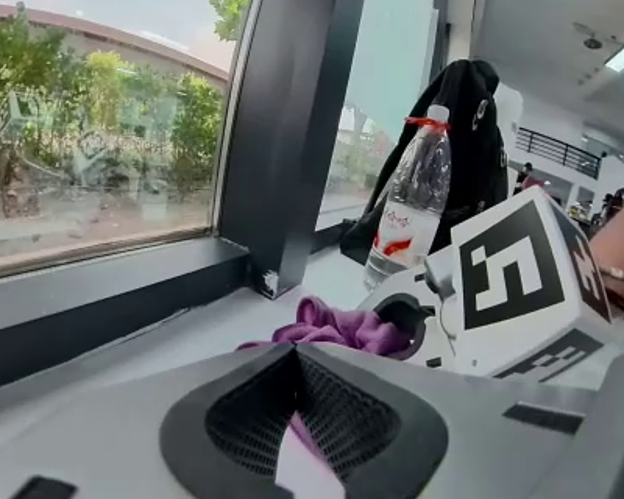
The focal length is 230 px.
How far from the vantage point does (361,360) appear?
0.09m

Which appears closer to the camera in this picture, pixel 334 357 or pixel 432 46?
pixel 334 357

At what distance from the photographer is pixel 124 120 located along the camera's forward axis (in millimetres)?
170

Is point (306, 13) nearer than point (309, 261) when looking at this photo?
Yes

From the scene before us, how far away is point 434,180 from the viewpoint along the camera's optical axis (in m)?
0.32

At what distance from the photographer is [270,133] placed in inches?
9.49

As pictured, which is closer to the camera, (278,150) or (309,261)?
(278,150)

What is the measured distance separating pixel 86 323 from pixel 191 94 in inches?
10.11

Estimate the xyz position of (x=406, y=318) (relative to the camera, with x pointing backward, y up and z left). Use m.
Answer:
(-0.183, -0.056, -0.076)

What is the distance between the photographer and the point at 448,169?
12.30 inches

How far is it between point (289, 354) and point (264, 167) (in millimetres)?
214

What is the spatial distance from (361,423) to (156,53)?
32.5cm

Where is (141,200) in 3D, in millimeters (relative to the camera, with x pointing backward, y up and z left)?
(-220, 52, 190)

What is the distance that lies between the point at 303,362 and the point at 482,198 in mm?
432

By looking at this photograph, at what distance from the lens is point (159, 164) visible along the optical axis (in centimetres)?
22.3

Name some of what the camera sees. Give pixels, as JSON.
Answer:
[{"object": "cloth", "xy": [337, 326]}]

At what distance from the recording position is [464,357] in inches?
3.73

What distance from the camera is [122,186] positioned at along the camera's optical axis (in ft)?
0.64
